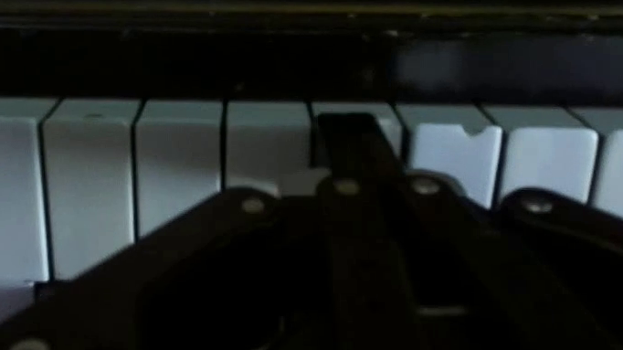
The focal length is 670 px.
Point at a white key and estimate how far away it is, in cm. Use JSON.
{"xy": [88, 124], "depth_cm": 17.0}
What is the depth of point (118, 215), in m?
0.18
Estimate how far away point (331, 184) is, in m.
0.13
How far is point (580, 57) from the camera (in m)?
0.18
